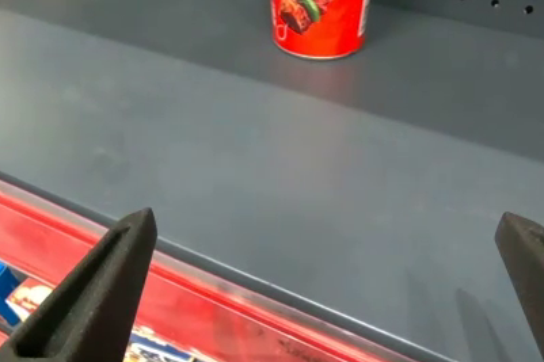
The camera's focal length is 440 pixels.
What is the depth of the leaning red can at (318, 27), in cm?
29.7
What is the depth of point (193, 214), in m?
0.203
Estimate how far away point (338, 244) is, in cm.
19.6
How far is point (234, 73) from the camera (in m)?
0.279
